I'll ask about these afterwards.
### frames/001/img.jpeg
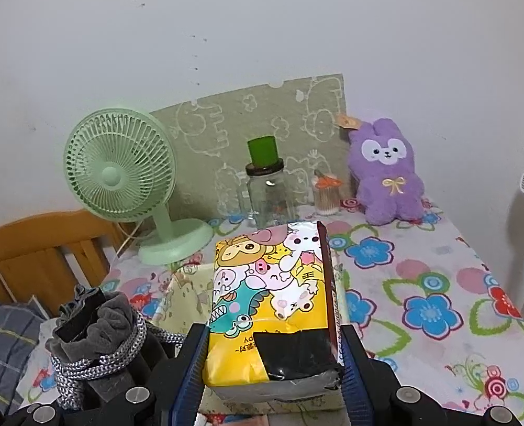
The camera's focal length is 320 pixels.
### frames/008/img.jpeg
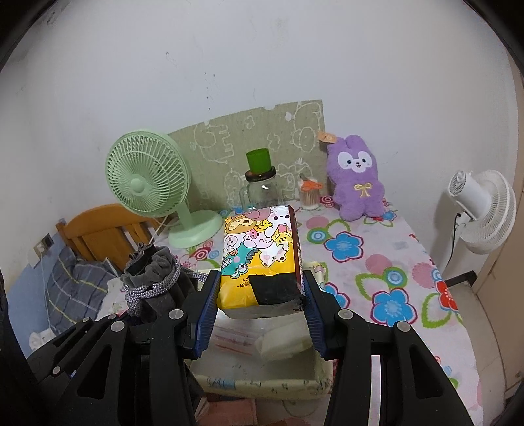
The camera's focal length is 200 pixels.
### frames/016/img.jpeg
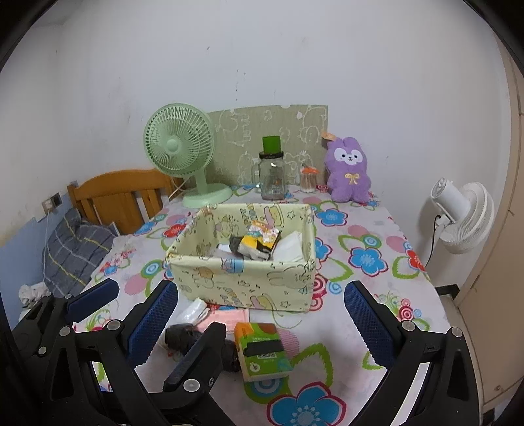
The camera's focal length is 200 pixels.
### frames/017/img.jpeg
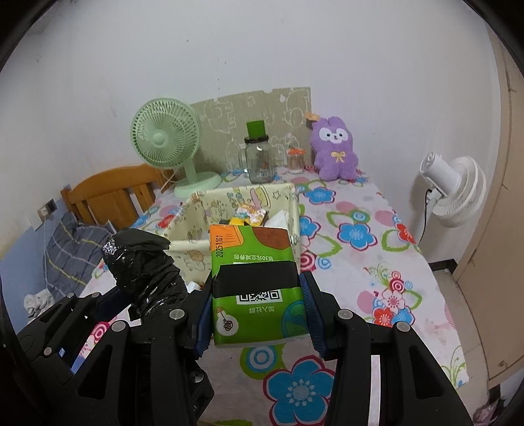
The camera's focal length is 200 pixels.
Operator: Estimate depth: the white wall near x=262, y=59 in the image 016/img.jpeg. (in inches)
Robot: 19.4 inches
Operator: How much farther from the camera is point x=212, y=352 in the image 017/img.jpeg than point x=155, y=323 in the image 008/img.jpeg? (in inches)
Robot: 5.8 inches
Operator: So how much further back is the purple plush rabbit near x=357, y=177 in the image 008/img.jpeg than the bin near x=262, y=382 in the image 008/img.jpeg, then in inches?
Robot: 11.3 inches
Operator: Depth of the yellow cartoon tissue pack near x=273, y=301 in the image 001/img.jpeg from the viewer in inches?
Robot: 4.4 inches
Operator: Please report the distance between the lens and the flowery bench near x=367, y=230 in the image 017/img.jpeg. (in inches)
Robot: 14.3 inches
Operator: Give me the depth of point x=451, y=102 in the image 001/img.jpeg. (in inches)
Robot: 23.9 inches
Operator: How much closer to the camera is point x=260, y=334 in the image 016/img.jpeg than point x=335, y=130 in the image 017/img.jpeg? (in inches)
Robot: 13.0 inches
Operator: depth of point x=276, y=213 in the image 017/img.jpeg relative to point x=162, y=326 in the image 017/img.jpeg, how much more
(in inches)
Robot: 12.1 inches
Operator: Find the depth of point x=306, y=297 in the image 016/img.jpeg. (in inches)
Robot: 9.6 inches
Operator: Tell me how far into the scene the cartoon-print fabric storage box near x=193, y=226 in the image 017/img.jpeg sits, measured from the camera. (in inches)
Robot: 13.9 inches
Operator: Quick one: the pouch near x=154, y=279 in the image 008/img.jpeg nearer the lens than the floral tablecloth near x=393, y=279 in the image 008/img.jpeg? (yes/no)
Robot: yes
